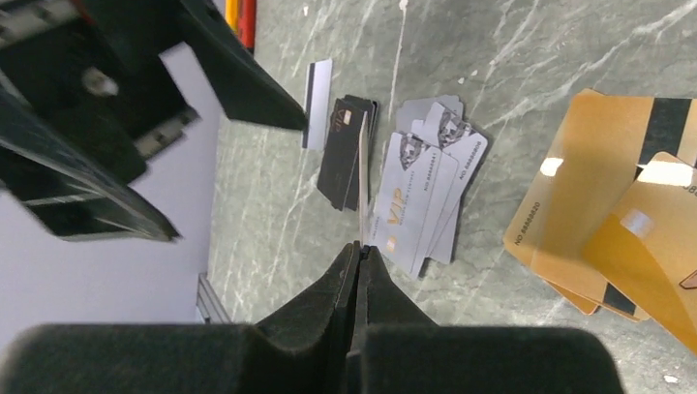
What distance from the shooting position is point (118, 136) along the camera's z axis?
0.772ft

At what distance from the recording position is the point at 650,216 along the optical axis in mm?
153

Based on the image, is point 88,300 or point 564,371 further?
point 88,300

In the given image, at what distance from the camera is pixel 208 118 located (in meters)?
0.758

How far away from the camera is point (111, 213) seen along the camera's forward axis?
7.85 inches

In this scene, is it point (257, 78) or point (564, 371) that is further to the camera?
point (257, 78)

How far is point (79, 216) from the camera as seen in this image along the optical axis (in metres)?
0.218

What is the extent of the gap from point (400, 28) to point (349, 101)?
7.6cm

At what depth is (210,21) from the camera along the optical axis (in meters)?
0.235

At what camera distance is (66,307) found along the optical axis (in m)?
0.727

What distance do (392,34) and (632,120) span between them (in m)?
0.192

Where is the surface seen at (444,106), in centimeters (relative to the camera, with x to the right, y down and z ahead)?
(6.0, -5.6, 25.7)

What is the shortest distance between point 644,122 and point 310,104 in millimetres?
318

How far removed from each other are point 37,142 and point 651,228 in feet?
0.813

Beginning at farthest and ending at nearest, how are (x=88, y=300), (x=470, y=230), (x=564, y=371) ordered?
1. (x=88, y=300)
2. (x=470, y=230)
3. (x=564, y=371)

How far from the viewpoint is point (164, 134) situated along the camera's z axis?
25.9 cm

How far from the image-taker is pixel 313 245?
0.415 m

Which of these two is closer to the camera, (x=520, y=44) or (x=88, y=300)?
(x=520, y=44)

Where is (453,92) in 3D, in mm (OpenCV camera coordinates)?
(65, -64, 254)

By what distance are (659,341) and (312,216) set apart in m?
0.311

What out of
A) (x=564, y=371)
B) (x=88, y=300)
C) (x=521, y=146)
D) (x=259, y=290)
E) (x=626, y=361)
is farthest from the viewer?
(x=88, y=300)

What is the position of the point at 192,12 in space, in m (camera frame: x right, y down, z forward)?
(-0.083, -0.099, 0.231)

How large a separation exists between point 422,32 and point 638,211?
0.182 metres
